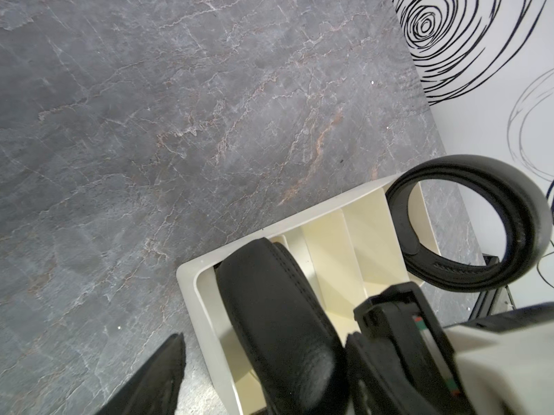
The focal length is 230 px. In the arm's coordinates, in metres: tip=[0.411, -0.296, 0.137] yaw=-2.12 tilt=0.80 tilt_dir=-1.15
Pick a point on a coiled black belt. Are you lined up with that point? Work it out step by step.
Coiled black belt: at (515, 196)
Going straight down, the gripper lands at: (263, 341)
Offset right in the picture ≈ 0.208 m
Offset up in the picture ≈ 0.074 m
Picture right, in the arm's axes = (cos(yaw), sin(yaw)) = (cos(-2.12), sin(-2.12)) = (-0.522, -0.853)
Picture up, in the arm's axes = (-sin(yaw), cos(yaw)) = (0.853, -0.522)
Move = offset right × picture right + offset up × picture up = 0.208 × (-0.522, -0.853) + 0.074 × (0.853, -0.522) = (-0.045, -0.216) m
New position = tip + move = (0.411, -0.296) + (-0.045, -0.216) = (0.366, -0.512) m
Length of the move = √((-0.045)² + (-0.216)²) = 0.221 m
Lined up (within 0.02 m)? 0.221 ≥ 0.02, so no
